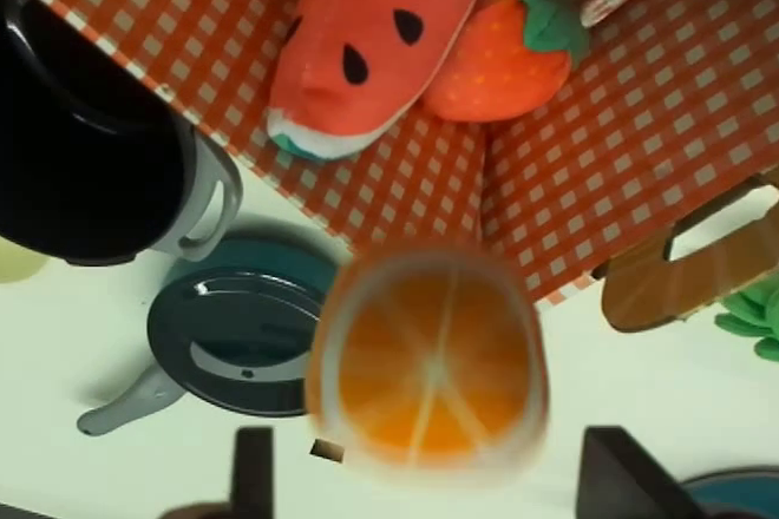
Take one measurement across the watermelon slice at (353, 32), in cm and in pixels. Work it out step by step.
Physical size ≈ 4.9 cm
Edge pixels: (298, 14), (446, 62)
Size in pixels = √((446 − 298)² + (62 − 14)²) = 156 px
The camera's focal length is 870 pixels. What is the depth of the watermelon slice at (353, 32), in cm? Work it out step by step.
Depth = focal length × physical size ÷ size in pixels = 870 × 4.9 ÷ 156 = 27.3 cm
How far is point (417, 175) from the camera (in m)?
0.31
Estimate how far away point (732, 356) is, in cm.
42.4
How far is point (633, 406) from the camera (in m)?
0.46
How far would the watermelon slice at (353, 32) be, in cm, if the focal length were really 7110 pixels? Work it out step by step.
Depth = focal length × physical size ÷ size in pixels = 7110 × 4.9 ÷ 156 = 223.3 cm
